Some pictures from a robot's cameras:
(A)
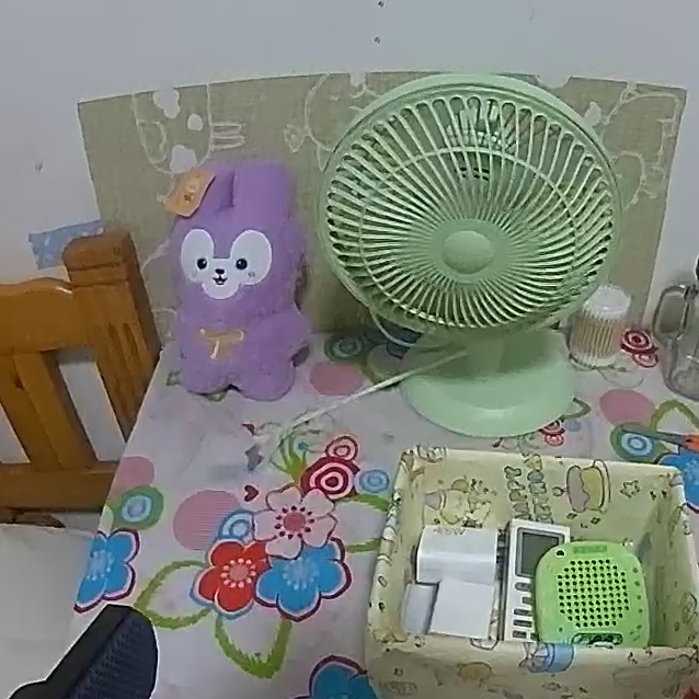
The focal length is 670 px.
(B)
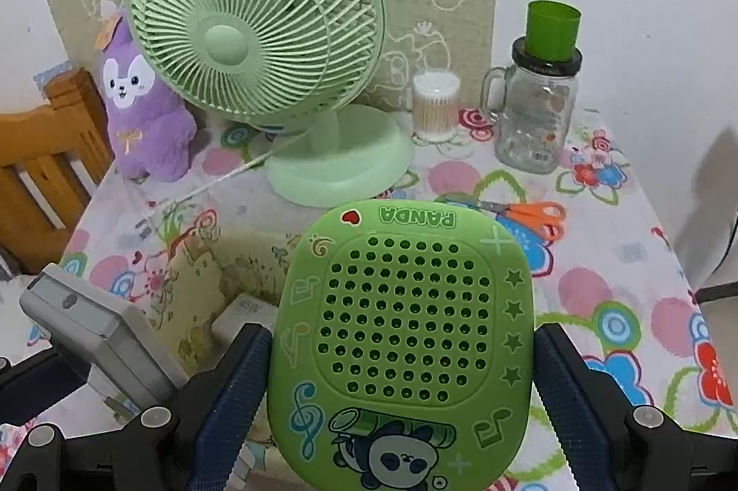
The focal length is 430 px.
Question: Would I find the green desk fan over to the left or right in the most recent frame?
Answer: Left.

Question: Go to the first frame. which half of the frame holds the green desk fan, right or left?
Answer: Right.

